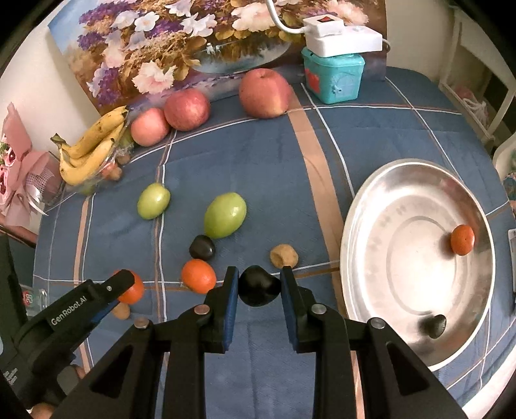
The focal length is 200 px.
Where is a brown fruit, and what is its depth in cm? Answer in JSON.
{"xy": [284, 255], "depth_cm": 18.0}
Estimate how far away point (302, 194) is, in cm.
21.3
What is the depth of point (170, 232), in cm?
23.5
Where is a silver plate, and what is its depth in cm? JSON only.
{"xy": [364, 226], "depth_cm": 18.3}
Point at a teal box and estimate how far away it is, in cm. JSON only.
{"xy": [332, 77], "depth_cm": 21.2}
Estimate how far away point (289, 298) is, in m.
0.088
